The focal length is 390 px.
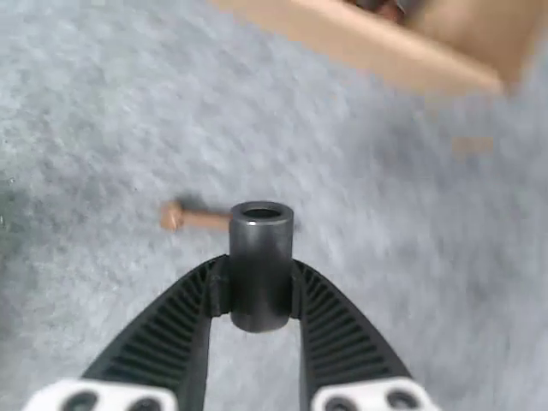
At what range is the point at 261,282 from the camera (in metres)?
0.118

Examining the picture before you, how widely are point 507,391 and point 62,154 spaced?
12.47 inches

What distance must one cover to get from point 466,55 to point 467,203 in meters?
0.085

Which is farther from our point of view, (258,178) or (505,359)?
(505,359)

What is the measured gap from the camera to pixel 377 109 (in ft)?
0.707

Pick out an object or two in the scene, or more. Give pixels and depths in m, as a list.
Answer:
- sleeve (261, 241): 0.115 m

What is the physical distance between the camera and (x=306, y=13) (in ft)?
0.480

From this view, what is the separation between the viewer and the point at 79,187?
0.704 ft

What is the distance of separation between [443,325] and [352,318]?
17.6 centimetres

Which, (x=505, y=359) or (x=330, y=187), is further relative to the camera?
(x=505, y=359)

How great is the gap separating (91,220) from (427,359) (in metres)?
0.225

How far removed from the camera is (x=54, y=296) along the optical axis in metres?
0.228

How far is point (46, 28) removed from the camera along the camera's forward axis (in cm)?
19.6

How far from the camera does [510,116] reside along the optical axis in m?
0.221

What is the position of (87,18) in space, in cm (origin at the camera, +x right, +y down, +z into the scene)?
(-9.9, -9.5, 19.6)

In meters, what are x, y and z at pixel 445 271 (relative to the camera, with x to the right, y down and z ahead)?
(0.101, 0.040, 0.239)

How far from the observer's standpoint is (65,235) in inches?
8.67

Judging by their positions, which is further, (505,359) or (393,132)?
(505,359)
